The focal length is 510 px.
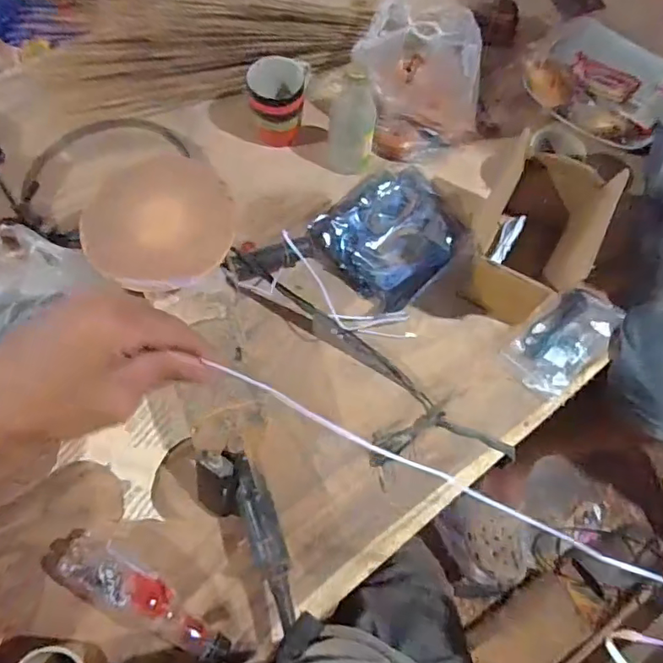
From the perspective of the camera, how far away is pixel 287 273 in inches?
28.53

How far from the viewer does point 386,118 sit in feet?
2.65

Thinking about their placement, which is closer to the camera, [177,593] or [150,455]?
[177,593]

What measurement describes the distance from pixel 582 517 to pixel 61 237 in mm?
1362

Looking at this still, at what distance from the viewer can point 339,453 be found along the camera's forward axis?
24.98 inches

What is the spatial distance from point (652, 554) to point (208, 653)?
3.910ft

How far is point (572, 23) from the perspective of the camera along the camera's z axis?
91.3cm

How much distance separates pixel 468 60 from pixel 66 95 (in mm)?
646

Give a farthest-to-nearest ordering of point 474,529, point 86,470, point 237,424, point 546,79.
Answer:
point 474,529
point 546,79
point 86,470
point 237,424

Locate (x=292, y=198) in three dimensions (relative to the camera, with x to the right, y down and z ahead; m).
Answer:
(-0.062, -0.207, 0.796)

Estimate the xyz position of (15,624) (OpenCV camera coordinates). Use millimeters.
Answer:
(-355, 328, 567)

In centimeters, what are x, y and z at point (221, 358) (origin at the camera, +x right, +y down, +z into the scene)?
(-12.5, 3.0, 57.8)

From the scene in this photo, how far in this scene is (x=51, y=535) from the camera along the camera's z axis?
0.61m

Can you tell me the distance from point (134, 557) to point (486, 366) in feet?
1.64

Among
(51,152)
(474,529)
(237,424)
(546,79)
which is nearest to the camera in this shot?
(237,424)

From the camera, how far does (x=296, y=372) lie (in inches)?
27.24

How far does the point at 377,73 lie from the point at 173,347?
1.970 feet

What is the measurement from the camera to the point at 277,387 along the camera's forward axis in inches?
26.89

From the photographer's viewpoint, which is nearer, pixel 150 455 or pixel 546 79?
pixel 150 455

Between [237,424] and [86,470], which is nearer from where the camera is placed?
[237,424]

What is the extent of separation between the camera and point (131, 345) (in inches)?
11.04

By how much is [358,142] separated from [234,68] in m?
0.29

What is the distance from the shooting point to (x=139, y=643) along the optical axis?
54.4cm
